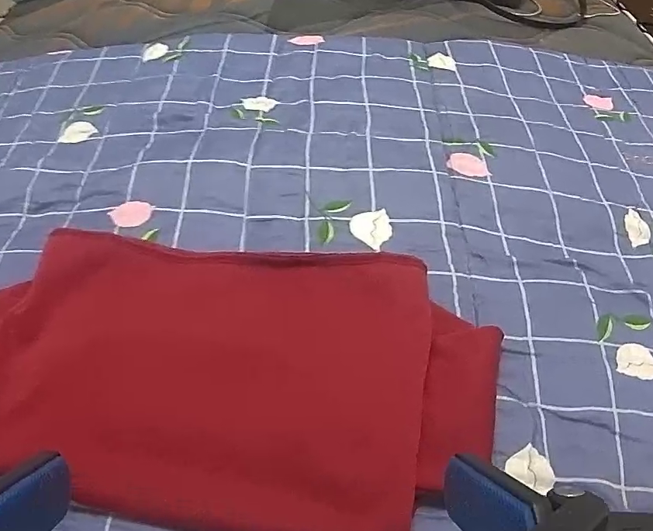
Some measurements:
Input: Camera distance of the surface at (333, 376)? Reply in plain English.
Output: The surface at (333, 376) lies at roughly 16.8 inches from the camera.
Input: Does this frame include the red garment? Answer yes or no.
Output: Yes.
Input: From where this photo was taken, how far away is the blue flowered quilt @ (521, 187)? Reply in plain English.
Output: The blue flowered quilt @ (521, 187) lies at roughly 23.3 inches from the camera.
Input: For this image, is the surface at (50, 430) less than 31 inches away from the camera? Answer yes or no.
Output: Yes.
